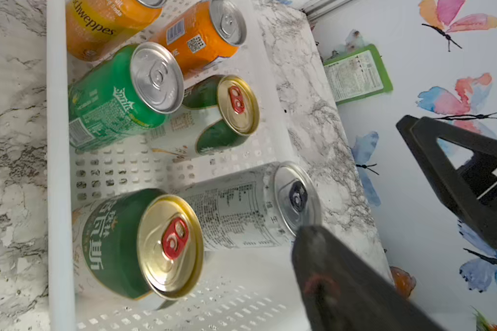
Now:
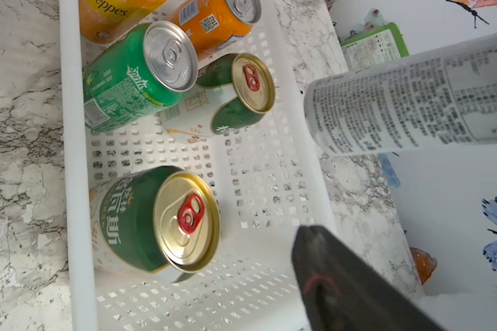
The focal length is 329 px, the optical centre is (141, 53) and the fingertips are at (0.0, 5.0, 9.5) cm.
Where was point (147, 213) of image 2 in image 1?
[131, 237]
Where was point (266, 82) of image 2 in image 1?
[250, 104]
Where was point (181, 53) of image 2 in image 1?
[168, 74]
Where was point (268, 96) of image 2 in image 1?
[253, 118]
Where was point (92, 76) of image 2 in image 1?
[78, 95]
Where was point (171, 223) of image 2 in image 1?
[154, 248]
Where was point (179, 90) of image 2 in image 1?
[165, 112]
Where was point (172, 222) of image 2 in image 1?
[156, 247]
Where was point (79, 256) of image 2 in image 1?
[59, 278]
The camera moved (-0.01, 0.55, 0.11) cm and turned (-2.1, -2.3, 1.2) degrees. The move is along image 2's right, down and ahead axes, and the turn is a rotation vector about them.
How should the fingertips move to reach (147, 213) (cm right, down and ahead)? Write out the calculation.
In image 1: (131, 237)
Lens distortion: small
Without the rotation = (131, 237) rotated by (2.1, 2.3, -1.2) degrees = (148, 221)
Shift in y = 221 - 213 = 8 px, too small to triangulate
Estimated depth ~ 18.8 cm
Right of the camera ~ 0.3 cm
Down from the camera ~ 8.6 cm
Offset = (right, down, depth) - fingertips = (0.3, 8.6, 18.8) - (0.0, 5.0, 9.5) = (0.3, 3.6, 9.3) cm
Between the fingers? no
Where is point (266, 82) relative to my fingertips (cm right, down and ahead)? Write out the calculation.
In image 1: (250, 104)
Lens distortion: small
Without the rotation = (250, 104) rotated by (2.1, 2.3, -1.2) degrees = (265, 90)
Shift in y = 90 - 82 = 8 px, too small to triangulate
Estimated depth ~ 29.3 cm
Right of the camera ~ 11.1 cm
Down from the camera ~ 2.4 cm
Offset = (right, down, depth) - fingertips = (11.1, 2.4, 29.3) - (0.0, 5.0, 9.5) = (11.1, -2.6, 19.8) cm
Between the fingers? no
